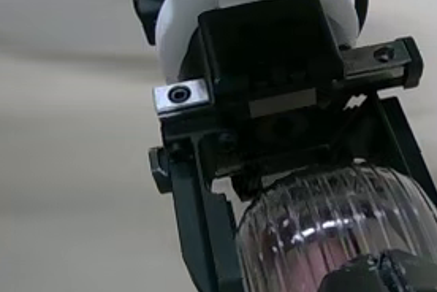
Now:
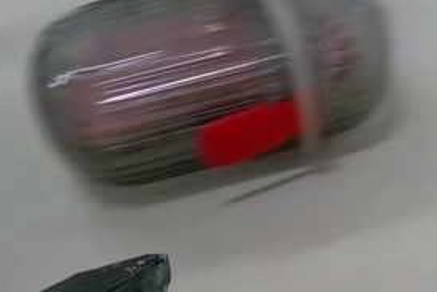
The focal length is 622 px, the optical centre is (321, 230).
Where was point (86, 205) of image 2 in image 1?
out of view
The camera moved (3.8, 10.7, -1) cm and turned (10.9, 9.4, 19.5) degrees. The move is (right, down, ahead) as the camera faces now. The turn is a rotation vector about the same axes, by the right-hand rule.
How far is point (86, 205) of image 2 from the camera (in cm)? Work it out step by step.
Match in image 1: out of view, so can't triangulate
Depth ≈ 19.5 cm
